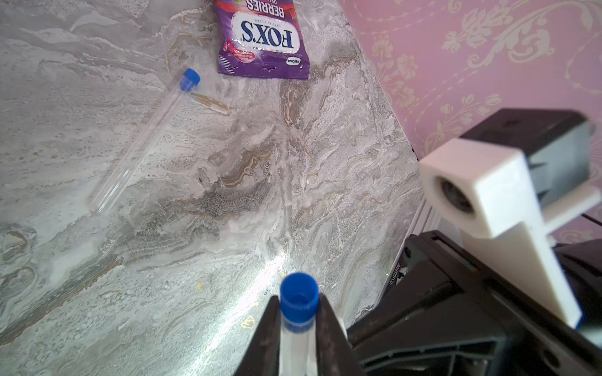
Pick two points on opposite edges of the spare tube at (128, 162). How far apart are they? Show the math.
Real size ≈ 16.0 cm
Edges: (93, 212), (193, 70)
Size in pixels = √((193 - 93)² + (212 - 70)²) = 174 px
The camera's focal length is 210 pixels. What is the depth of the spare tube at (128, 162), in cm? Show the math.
Distance from the camera = focal length × real size / size in pixels = 210 × 16.0 / 174 = 19.3 cm
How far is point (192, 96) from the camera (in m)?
0.24
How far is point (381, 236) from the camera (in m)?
0.40
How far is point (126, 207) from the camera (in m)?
0.20
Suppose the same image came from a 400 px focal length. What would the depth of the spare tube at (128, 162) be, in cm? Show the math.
Distance from the camera = focal length × real size / size in pixels = 400 × 16.0 / 174 = 36.8 cm
